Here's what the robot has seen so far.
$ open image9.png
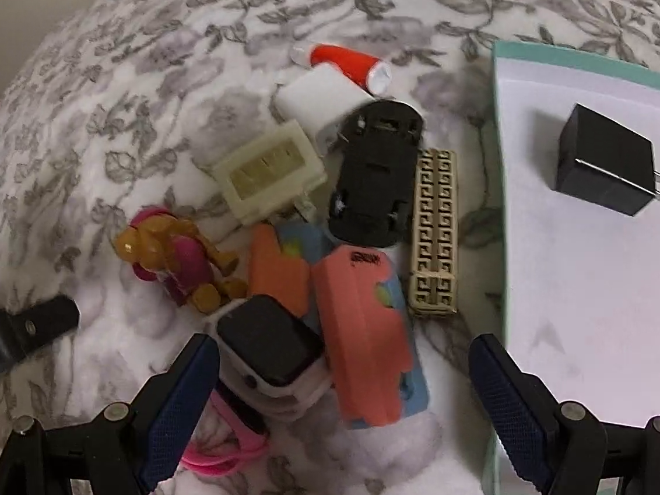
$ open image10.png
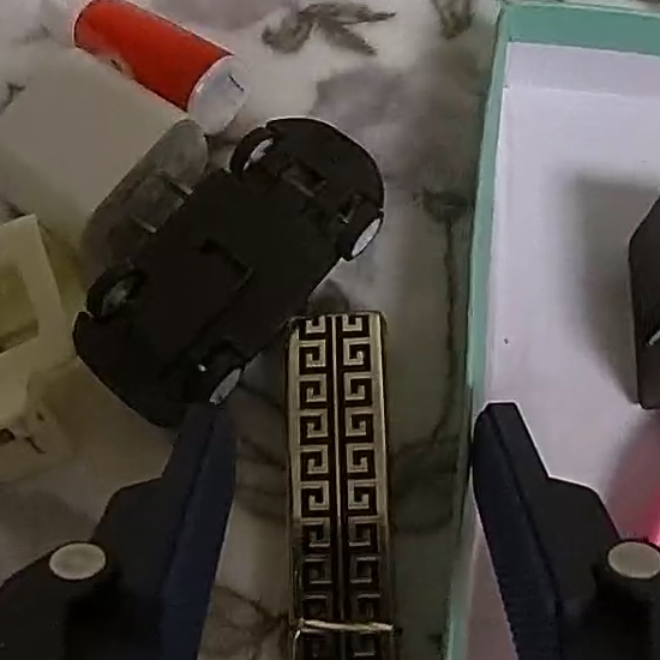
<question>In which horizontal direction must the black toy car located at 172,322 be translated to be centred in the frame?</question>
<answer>right</answer>
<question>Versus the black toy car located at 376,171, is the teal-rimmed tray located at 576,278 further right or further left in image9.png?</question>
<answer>right</answer>
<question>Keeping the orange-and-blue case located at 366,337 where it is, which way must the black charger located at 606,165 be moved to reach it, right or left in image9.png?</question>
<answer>left</answer>
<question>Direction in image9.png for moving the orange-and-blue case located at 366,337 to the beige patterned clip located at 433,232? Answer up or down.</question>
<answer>up</answer>
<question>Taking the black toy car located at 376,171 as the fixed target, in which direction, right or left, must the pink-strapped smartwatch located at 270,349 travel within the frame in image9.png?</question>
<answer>right</answer>
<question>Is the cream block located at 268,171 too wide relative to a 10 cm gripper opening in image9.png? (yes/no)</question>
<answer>no</answer>
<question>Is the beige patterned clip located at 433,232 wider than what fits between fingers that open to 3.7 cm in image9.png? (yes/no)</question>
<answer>no</answer>
